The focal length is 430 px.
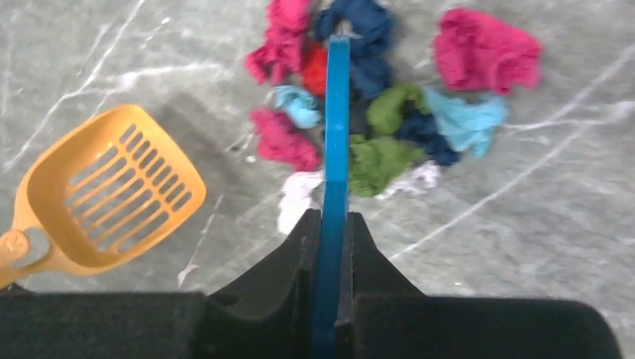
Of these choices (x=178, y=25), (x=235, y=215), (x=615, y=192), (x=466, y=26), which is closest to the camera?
(x=466, y=26)

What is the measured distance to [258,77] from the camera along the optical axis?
13.06 inches

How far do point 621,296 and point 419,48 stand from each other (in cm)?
25.5

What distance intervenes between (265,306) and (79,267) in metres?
0.286

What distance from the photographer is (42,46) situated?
14.87 inches

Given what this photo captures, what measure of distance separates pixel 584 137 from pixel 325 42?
0.203 meters

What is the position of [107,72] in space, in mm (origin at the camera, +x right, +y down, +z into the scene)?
(-175, -90, 371)

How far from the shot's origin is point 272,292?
79 mm

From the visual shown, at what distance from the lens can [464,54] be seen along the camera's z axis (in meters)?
0.277

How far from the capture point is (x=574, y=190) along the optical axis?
310 mm

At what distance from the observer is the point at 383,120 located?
29.9cm

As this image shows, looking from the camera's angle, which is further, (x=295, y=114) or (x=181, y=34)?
(x=181, y=34)

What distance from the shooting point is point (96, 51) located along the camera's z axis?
367 millimetres

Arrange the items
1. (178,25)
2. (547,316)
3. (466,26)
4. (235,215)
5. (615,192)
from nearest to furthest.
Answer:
1. (547,316)
2. (466,26)
3. (615,192)
4. (178,25)
5. (235,215)

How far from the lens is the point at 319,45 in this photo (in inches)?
12.32

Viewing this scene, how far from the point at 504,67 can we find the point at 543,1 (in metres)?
0.057

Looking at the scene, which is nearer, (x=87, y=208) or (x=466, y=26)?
(x=466, y=26)

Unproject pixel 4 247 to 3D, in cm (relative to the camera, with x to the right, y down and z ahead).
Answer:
(-20.1, 4.4, 29.2)

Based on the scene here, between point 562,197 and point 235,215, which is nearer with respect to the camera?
point 562,197

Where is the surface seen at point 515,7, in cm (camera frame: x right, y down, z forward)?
(13.7, -11.9, 28.3)

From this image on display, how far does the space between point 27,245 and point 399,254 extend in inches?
10.54

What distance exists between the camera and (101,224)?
13.73 inches

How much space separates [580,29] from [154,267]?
410mm
